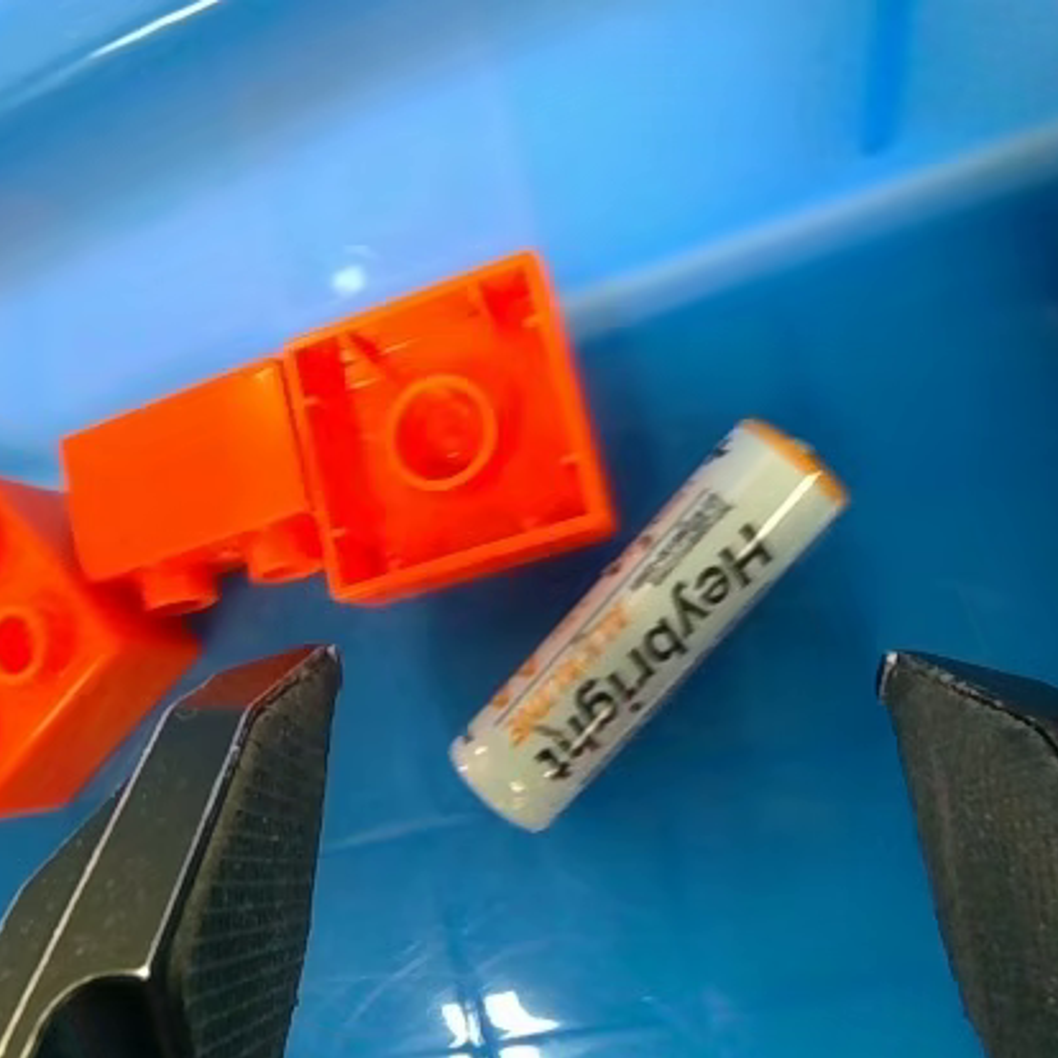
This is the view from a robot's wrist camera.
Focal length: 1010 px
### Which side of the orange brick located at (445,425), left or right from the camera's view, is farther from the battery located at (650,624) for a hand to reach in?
left

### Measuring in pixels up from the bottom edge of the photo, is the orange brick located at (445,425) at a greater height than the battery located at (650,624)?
yes

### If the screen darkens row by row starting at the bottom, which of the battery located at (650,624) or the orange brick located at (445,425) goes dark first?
the battery

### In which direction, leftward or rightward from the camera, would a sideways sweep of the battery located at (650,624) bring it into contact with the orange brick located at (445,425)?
leftward

